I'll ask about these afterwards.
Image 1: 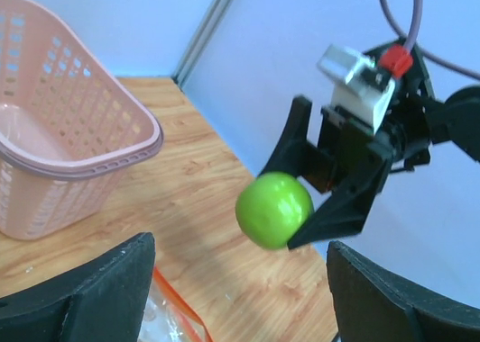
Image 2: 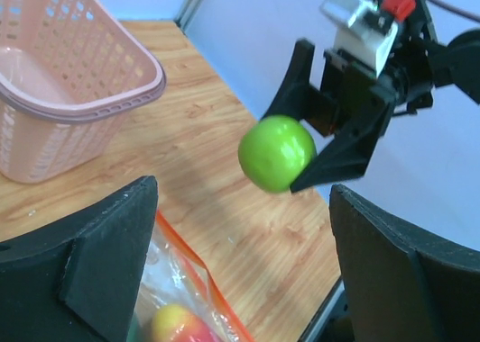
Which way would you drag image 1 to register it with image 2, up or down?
up

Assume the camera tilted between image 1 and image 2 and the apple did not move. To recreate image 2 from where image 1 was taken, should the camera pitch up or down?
down

